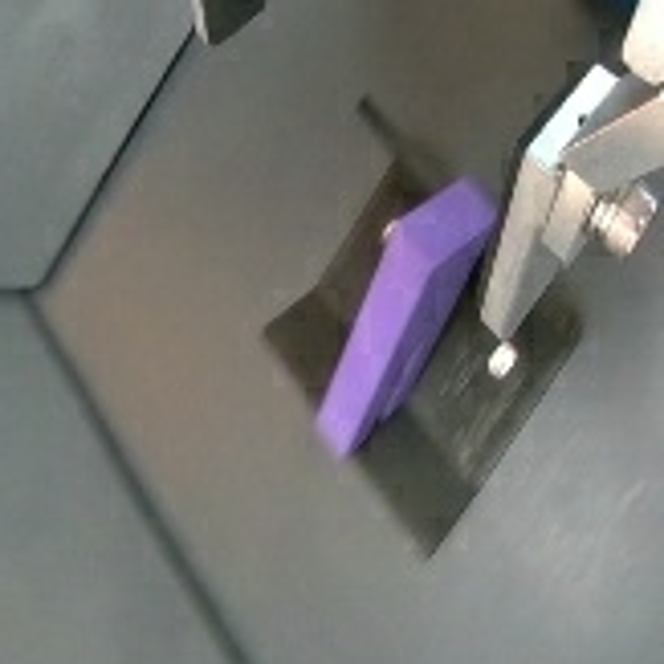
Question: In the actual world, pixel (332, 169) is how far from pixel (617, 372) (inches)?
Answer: Best guess: 6.8 in.

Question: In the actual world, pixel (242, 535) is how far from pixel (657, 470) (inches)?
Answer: Best guess: 8.7 in.

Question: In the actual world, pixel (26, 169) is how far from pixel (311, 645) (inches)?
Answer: Best guess: 11.2 in.

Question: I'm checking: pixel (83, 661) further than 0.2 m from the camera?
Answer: yes

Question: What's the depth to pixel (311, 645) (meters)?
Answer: Roughly 0.359 m.

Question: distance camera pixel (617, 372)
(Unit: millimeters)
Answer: The camera is 310 mm from pixel (617, 372).

